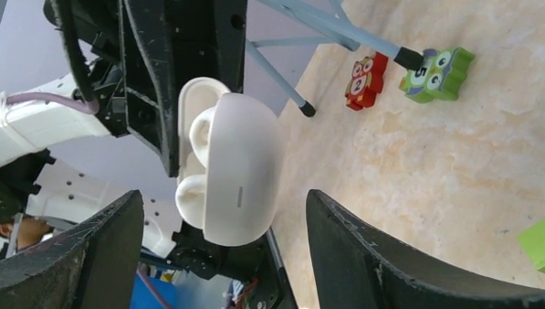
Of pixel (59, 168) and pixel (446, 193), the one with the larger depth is pixel (59, 168).
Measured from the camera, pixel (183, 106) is 160 millimetres away.
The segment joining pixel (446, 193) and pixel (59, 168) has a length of 442 millimetres.
